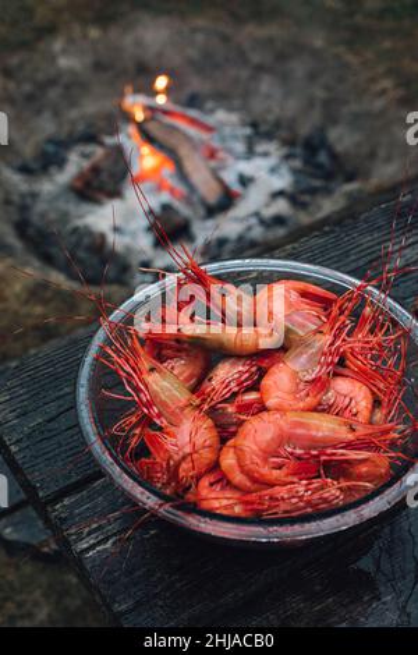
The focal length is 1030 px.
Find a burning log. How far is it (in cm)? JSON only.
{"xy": [174, 147], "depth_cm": 230.0}
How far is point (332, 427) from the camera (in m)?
1.339
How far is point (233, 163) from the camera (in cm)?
234.7
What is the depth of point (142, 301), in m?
1.457
